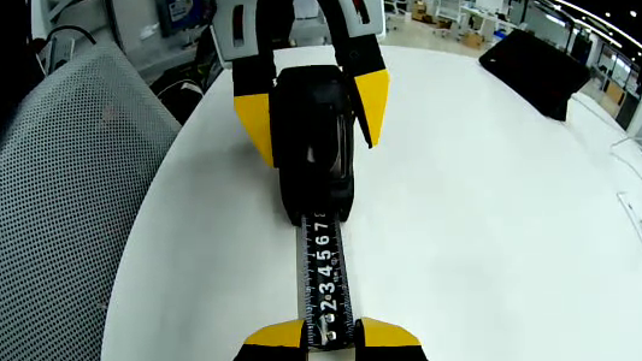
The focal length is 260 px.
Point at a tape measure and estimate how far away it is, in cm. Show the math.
Pixel: (325, 283)
Endpoints: (303, 283), (345, 278)
Span in the image = sqrt((345 - 303)^2 + (283 - 278)^2) = 42 px
Real span ≈ 2.2 cm
Depth = focal length * real span / span in the image = 260 * 2.2 / 42 = 13.6 cm
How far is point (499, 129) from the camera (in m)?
0.261
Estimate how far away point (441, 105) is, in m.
0.289
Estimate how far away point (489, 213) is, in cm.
17.5
